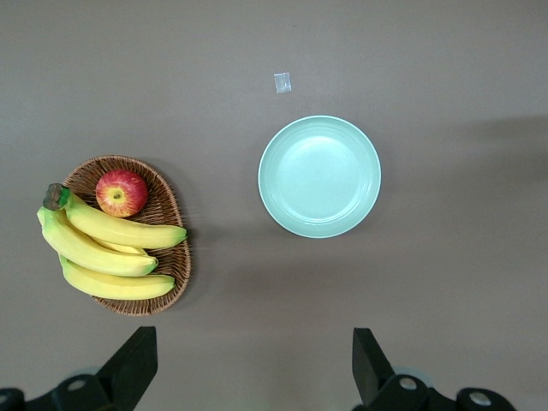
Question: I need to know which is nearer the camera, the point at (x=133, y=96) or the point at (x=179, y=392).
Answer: the point at (x=133, y=96)

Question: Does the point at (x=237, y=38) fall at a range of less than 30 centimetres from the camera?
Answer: no

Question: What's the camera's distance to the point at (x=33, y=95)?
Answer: 54.7 centimetres

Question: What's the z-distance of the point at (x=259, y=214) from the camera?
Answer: 57.2 centimetres

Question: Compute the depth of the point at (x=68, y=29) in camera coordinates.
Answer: 52.8 centimetres

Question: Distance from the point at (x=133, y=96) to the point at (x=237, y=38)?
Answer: 19.5 centimetres

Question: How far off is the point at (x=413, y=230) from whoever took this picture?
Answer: 56.9 centimetres

